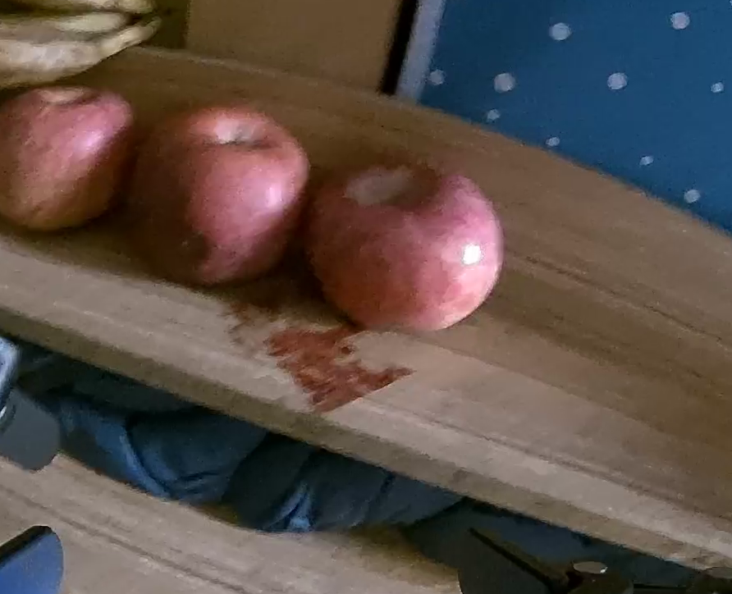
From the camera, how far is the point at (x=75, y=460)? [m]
about 0.217 metres

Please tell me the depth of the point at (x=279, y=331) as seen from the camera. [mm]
about 211 millimetres

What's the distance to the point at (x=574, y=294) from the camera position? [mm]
about 257 millimetres

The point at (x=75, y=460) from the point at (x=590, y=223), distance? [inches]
about 9.1 inches

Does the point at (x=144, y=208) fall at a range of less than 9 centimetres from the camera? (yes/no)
no

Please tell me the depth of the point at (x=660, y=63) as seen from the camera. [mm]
about 212 millimetres

